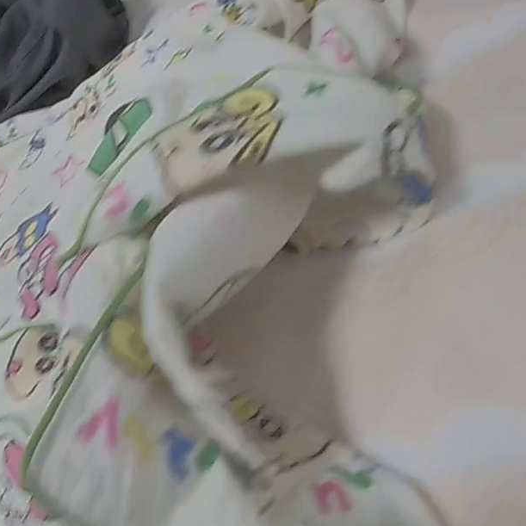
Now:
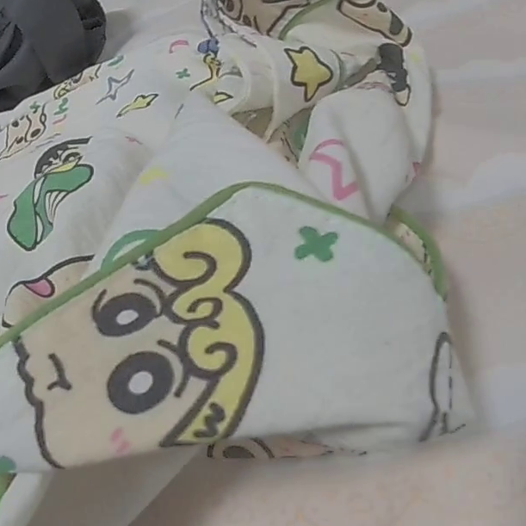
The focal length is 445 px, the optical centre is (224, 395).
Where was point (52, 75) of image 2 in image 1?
[95, 61]
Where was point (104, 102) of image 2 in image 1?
[147, 66]
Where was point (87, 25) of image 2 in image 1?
[113, 13]
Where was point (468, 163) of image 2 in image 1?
[435, 38]
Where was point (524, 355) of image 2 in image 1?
[490, 156]
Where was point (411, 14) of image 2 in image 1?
out of view
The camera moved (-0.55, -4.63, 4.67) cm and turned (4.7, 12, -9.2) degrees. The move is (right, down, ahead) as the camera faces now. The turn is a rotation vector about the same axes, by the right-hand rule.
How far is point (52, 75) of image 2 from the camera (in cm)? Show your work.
Same point in image 1: (95, 61)
Lens distortion: too large to triangulate
Depth ≈ 27.1 cm
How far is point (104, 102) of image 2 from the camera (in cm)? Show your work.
Same point in image 1: (147, 66)
Lens distortion: too large to triangulate
Depth ≈ 22.6 cm
